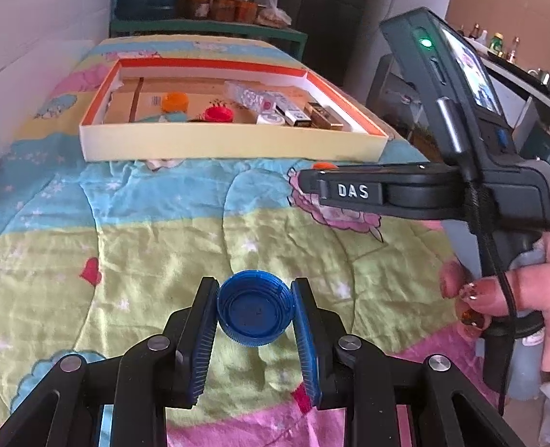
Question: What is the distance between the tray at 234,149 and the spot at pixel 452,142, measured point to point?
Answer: Approximately 187 mm.

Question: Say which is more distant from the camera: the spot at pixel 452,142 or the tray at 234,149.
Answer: That would be the tray at 234,149.

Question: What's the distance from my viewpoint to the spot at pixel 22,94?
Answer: That's 217 mm.

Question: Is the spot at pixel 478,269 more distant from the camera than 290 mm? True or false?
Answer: False

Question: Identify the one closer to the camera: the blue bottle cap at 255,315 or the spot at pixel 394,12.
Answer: The closer one is the blue bottle cap at 255,315.

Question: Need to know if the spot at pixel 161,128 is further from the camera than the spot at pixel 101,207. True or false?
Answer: True

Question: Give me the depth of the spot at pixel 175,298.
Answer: The camera is 150 mm from the spot at pixel 175,298.

